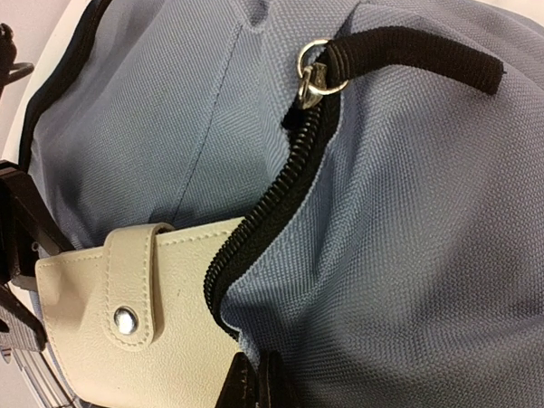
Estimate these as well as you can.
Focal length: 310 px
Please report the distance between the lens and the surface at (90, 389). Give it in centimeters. Approx. 10.0 cm
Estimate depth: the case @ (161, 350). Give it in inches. Approx. 3.6 in
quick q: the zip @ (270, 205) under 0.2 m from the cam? Yes
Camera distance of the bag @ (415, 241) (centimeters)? Approx. 8.0 cm
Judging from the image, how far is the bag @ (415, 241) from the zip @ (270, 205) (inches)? Approx. 1.6 in
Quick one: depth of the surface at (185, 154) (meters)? Approx. 0.117 m
